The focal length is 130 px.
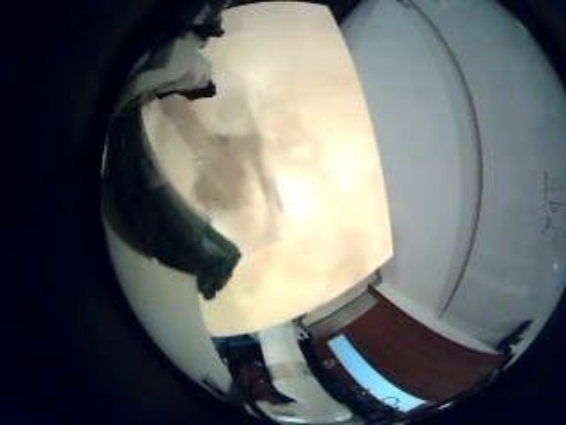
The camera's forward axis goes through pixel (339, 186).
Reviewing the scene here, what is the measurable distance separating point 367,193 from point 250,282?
0.263 metres

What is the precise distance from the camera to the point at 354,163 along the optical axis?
9.35 inches

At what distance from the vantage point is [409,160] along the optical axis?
67.9 cm

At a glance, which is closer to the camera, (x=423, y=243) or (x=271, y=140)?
(x=271, y=140)

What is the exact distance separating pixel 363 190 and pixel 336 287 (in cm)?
21.5

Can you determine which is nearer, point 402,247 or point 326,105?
point 326,105

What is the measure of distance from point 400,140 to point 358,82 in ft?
1.800

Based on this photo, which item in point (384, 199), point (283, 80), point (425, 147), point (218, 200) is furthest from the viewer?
point (425, 147)

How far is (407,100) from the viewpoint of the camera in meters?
0.552

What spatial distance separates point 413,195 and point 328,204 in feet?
2.260

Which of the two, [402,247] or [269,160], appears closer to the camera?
[269,160]

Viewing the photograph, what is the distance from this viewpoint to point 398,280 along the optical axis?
107.0cm

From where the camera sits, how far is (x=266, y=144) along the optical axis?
16.3 centimetres

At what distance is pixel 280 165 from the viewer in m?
0.175

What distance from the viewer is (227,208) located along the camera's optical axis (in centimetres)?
14.2

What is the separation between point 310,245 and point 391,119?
2.481ft

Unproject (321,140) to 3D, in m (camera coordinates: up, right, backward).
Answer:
(0.073, -0.030, -0.202)

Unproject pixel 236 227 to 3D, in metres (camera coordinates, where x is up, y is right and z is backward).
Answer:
(-0.055, -0.143, -0.149)

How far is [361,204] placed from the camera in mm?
253

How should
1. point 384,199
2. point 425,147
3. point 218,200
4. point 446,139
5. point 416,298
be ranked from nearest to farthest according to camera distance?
point 218,200, point 384,199, point 446,139, point 425,147, point 416,298

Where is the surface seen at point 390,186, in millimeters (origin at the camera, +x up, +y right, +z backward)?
(3, 340, -865)

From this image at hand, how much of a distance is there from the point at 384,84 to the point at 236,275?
954mm

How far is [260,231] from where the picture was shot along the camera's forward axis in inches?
6.56
